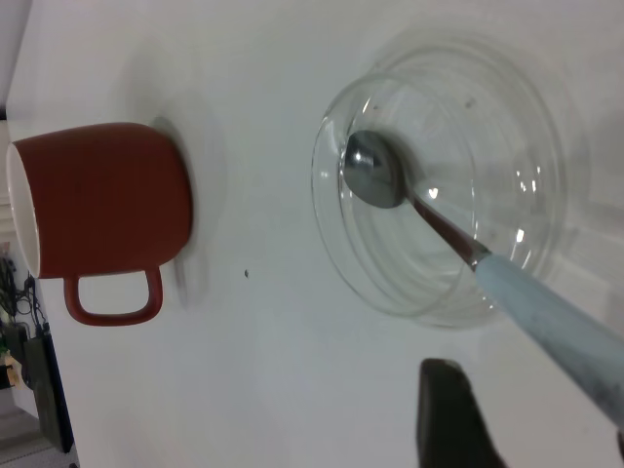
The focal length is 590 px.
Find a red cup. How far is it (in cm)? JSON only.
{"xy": [107, 210], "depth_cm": 32.9}
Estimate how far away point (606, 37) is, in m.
0.14
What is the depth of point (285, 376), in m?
0.30
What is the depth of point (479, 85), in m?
0.17
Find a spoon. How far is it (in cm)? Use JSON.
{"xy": [546, 323], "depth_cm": 12.1}
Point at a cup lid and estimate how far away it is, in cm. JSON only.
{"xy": [439, 283], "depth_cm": 20.2}
